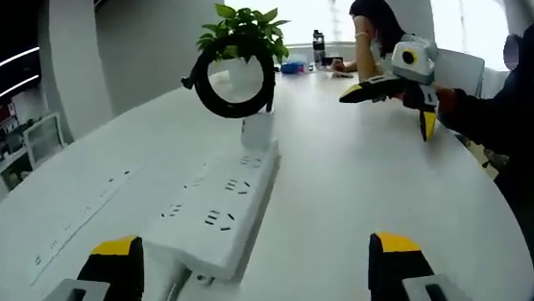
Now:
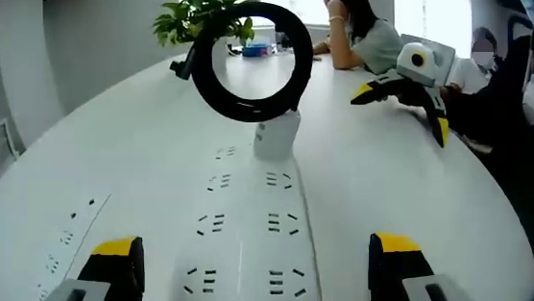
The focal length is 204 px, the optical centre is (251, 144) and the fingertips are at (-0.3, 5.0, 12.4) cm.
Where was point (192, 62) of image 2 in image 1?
[194, 74]
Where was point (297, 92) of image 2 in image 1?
[269, 96]
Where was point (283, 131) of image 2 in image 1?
[262, 125]
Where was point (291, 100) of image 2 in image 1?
[264, 102]
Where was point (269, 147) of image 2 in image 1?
[249, 138]
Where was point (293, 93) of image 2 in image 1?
[266, 97]
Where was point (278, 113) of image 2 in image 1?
[252, 112]
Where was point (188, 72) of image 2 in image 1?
[192, 83]
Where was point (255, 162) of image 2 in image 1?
[240, 149]
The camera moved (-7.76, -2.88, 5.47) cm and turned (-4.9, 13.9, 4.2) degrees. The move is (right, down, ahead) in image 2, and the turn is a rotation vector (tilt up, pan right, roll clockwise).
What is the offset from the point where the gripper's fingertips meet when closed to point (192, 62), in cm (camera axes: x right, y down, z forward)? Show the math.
Match in image 1: (194, 74)
Lens distortion: small
Corrected for the turn = (194, 74) rotated by (4.9, -13.9, -4.2) degrees = (125, 52)
Parallax in x = 125 − 192 = -67 px
Pixels from centre = 125 − 251 = -126 px
Depth = (focal length × move right − pixels from centre × move ahead) ÷ parallax = (204 × (-7.76) − (-126) × 5.47) ÷ (-67) = (-1583.04 − (-689.22)) ÷ (-67) = -893.82 ÷ (-67) = 13.3 cm
Right of the camera ≈ -4.2 cm
Down from the camera ≈ -5.9 cm
From the fingertips = (right, down, depth) − fingertips = (-4.2, -5.9, 13.3) − (-0.3, 5.0, 12.4) = (-3.9, -10.9, 0.9) cm
Between the fingers? no
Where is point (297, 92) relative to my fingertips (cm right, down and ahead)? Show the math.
Match in image 1: (269, 96)
Lens distortion: small
Corrected for the turn = (269, 96) rotated by (4.9, -13.9, -4.2) degrees = (215, 77)
Parallax in x = 215 − 297 = -82 px
Pixels from centre = 215 − 251 = -36 px
Depth = (focal length × move right − pixels from centre × move ahead) ÷ parallax = (204 × (-7.76) − (-36) × 5.47) ÷ (-82) = (-1583.04 − (-196.92)) ÷ (-82) = -1386.12 ÷ (-82) = 16.9 cm
Right of the camera ≈ 3.9 cm
Down from the camera ≈ -4.4 cm
From the fingertips = (right, down, depth) − fingertips = (3.9, -4.4, 16.9) − (-0.3, 5.0, 12.4) = (4.2, -9.4, 4.5) cm
Between the fingers? no
